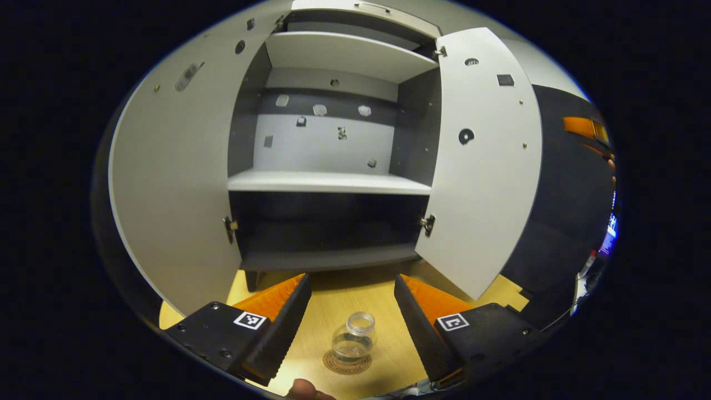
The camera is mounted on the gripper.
Between the spot at (249, 231) and the spot at (274, 259), which is at greater depth? Use a full sentence.
Answer:
As for the spot at (249, 231) and the spot at (274, 259), the farther away is the spot at (249, 231).
Quick one: depth of the spot at (415, 189)? Use a full sentence.
Answer:
The depth of the spot at (415, 189) is 15.0 inches.
Estimate the camera's range to the spot at (233, 216). Use a full sentence.
Answer:
From the viewpoint of this photo, the spot at (233, 216) is 11.2 inches away.
What's the distance to the spot at (424, 276) from the camera position? Use a full sentence.
Answer:
The camera is separated from the spot at (424, 276) by 19.1 inches.
camera to the spot at (391, 126) longer than camera to the spot at (365, 242)? Write 1 for yes and 0 for no.
Answer:
1
